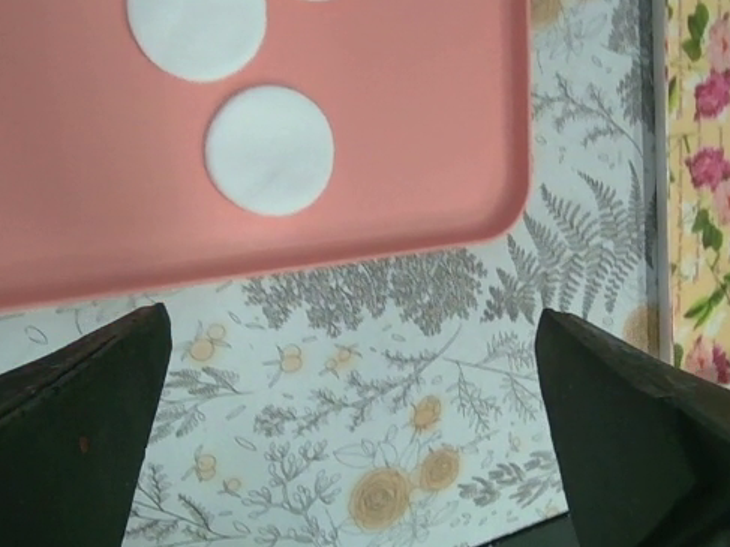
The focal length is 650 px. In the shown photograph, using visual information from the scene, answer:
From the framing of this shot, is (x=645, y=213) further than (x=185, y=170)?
Yes

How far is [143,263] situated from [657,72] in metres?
0.33

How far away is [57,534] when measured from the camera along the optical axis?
9.7cm

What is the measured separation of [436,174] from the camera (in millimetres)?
352

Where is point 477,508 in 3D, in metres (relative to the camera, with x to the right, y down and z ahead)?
(0.071, 0.148, 0.412)

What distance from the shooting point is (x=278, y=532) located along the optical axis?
0.36m

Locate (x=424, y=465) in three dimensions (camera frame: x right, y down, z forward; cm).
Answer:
(3.6, 11.4, 38.8)

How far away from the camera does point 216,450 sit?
0.33 m

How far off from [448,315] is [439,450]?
0.08m

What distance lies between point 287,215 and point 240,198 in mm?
26

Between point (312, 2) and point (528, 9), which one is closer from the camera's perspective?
point (312, 2)

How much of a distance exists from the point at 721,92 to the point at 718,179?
0.06m

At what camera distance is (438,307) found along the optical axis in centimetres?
37.2

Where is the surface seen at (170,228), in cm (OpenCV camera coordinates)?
(-9.0, -2.1, 29.8)

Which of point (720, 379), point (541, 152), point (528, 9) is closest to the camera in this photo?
point (528, 9)

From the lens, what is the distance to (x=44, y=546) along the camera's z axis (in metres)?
0.09

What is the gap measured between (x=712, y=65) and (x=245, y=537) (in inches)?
16.31

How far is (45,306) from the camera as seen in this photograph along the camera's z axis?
28.4 cm

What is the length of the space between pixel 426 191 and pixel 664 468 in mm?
272

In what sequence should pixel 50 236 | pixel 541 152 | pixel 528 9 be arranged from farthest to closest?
pixel 541 152 → pixel 528 9 → pixel 50 236

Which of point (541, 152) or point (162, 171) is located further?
point (541, 152)

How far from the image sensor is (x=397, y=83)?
332 millimetres

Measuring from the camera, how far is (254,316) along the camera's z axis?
32.7 centimetres
